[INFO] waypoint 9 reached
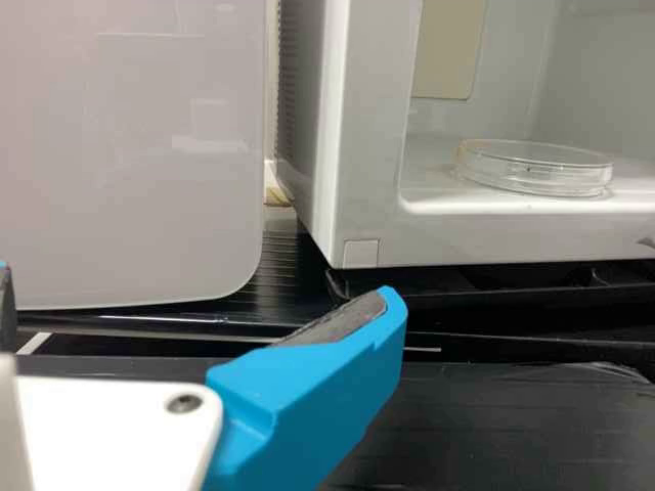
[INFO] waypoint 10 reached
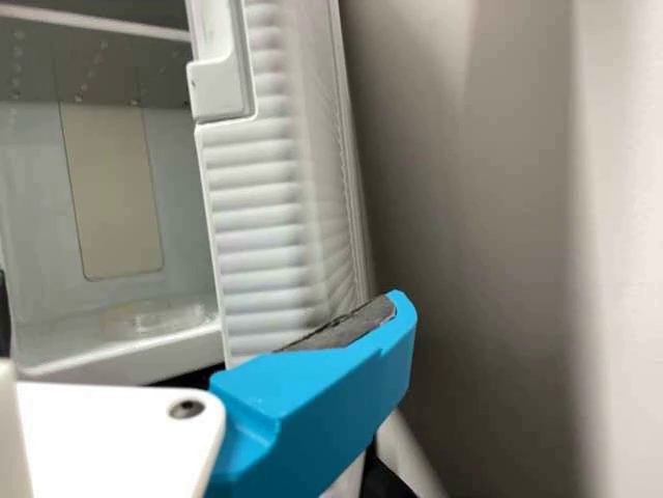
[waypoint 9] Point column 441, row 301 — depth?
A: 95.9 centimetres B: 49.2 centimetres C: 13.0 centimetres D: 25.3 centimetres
D: 25.3 centimetres
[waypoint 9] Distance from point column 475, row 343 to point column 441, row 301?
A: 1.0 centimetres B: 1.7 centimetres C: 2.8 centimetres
C: 2.8 centimetres
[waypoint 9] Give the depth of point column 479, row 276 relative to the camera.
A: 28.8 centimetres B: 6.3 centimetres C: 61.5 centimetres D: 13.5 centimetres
A: 28.8 centimetres
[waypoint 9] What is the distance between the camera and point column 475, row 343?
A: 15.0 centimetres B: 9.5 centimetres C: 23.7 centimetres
C: 23.7 centimetres
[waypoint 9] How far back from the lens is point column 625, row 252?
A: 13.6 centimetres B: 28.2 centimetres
B: 28.2 centimetres
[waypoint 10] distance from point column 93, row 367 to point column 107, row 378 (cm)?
1.5 centimetres
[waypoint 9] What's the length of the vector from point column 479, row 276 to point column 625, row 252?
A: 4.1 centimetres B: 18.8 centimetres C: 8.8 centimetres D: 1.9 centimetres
C: 8.8 centimetres
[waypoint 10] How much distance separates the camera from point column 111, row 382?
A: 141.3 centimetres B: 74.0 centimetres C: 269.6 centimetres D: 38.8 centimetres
D: 38.8 centimetres
